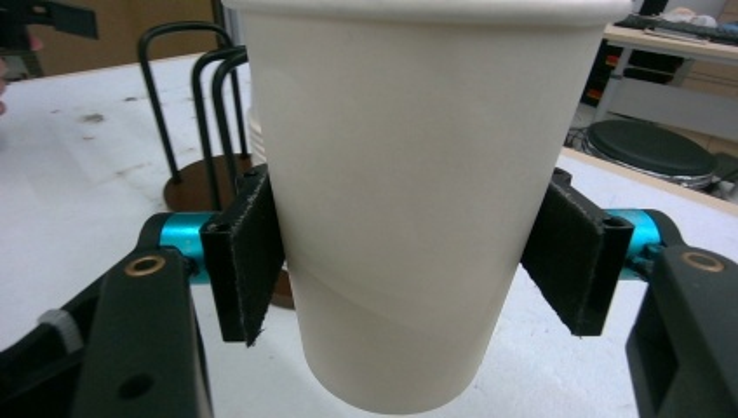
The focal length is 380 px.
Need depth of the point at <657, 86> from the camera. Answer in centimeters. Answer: Maybe 169.0 centimeters.
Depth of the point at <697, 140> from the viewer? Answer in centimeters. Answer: 170.1 centimeters.
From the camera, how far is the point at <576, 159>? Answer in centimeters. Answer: Its depth is about 42.9 centimeters.
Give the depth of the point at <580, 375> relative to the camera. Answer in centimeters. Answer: The point at <580, 375> sits about 20.8 centimeters away.
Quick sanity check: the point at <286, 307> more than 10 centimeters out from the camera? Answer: Yes.
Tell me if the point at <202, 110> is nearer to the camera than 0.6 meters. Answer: Yes.
